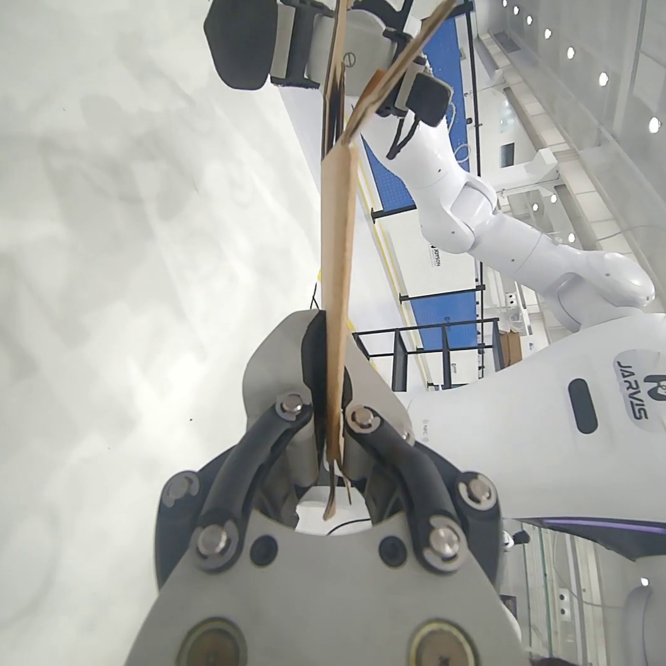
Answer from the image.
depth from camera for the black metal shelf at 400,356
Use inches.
Roughly 87.1 inches.
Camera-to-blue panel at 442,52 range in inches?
Roughly 85.7 inches.
